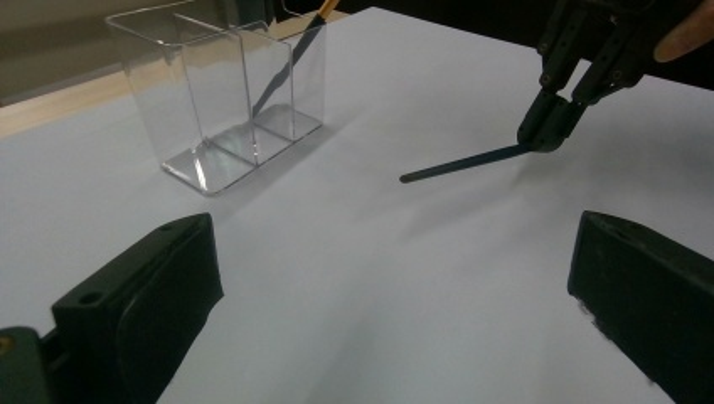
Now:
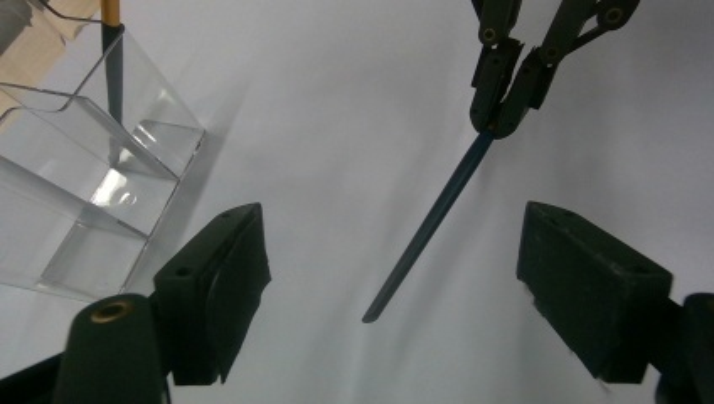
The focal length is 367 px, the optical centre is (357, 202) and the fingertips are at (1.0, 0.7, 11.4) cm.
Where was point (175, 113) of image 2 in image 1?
[313, 104]
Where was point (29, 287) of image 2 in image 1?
[160, 161]
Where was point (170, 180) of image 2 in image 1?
[287, 141]
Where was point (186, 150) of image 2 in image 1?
[305, 129]
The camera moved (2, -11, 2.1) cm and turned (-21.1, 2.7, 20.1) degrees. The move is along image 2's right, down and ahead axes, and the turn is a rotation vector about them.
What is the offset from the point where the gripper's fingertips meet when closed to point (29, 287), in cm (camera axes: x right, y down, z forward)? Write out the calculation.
In image 1: (160, 161)
Lens distortion: small
Without the rotation = (160, 161) rotated by (21.1, -2.7, -20.1) degrees = (93, 97)
Disparity in y = 97 − 287 = -190 px
Pixels from centre = 97 − 202 = -105 px
Depth = (focal length × move down − pixels from centre × move ahead) / disparity = (367 × (-11) − (-105) × 2.1) / (-190) = (-4037 − (-220.5)) / (-190) = -3816.5 / (-190) = 20.1 cm
Right of the camera ≈ -18.2 cm
Down from the camera ≈ 4.7 cm
Offset = (right, down, depth) − fingertips = (-18.2, 4.7, 20.1) − (1.0, 0.7, 11.4) = (-19.2, 4.0, 8.7) cm
Would closing now pinch that exact spot? no
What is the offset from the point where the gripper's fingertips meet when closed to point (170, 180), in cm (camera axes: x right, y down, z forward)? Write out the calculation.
In image 1: (287, 141)
Lens distortion: small
Without the rotation = (287, 141) rotated by (21.1, -2.7, -20.1) degrees = (214, 24)
Disparity in y = 24 − 180 = -156 px
Pixels from centre = 24 − 202 = -178 px
Depth = (focal length × move down − pixels from centre × move ahead) / disparity = (367 × (-11) − (-178) × 2.1) / (-156) = (-4037 − (-373.8)) / (-156) = -3663.2 / (-156) = 23.5 cm
Right of the camera = (x − centre x) × depth / focal length = (170 − 357) × 23.5 / 367 = -12.0 cm
Down from the camera = (y − centre y) × depth / focal length = (180 − 202) × 23.5 / 367 = -1.4 cm
Offset = (right, down, depth) − fingertips = (-12.0, -1.4, 23.5) − (1.0, 0.7, 11.4) = (-13.0, -2.1, 12.1) cm
Would closing now pinch that exact spot? no
